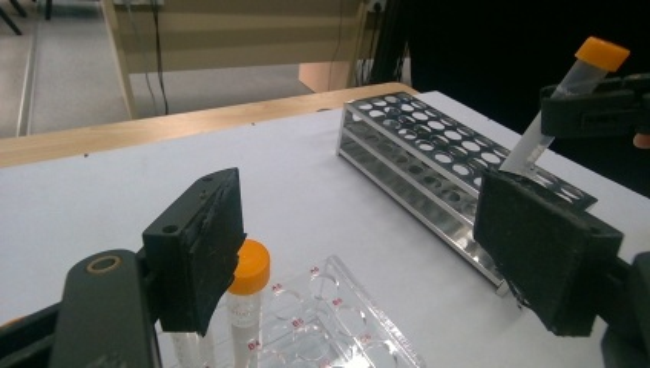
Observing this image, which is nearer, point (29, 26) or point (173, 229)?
point (173, 229)

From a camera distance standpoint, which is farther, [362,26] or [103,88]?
[103,88]

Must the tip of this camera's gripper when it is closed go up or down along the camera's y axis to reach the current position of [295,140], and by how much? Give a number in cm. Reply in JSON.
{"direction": "up", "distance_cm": 6.1}

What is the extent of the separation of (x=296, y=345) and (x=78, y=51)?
3136mm

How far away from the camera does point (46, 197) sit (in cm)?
30.7

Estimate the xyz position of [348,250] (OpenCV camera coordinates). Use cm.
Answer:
(2.2, 6.1, 30.6)

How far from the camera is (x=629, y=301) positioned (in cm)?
5.9

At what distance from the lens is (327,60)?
70.60 inches

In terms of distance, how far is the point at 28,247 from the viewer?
10.34 inches

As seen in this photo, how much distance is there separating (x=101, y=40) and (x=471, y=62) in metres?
2.900

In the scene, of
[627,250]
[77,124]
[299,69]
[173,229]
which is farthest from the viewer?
[299,69]

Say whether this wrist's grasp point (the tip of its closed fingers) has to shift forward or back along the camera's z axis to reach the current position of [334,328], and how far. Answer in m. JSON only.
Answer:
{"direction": "forward", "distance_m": 0.058}

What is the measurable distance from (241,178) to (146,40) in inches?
51.28

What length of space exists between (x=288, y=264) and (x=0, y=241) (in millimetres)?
230

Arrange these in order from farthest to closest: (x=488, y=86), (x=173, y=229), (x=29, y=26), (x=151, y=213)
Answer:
(x=29, y=26) > (x=488, y=86) > (x=151, y=213) > (x=173, y=229)

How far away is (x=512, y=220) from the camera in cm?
8.6

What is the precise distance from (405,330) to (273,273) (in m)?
0.112

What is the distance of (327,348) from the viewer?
162mm

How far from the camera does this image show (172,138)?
1.465 ft

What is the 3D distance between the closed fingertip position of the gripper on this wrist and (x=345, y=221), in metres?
0.227

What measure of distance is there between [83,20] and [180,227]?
4053 millimetres

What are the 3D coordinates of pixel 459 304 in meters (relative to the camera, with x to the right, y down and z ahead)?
(0.111, 0.100, 0.275)

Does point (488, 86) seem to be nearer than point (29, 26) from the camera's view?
Yes

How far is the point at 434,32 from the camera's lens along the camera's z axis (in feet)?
4.580

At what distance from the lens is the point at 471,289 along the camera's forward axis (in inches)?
11.36

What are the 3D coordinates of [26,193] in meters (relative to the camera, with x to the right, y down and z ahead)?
(-0.277, 0.009, 0.307)

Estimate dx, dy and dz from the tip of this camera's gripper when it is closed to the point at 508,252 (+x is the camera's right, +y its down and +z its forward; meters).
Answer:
(0.038, 0.016, -0.024)
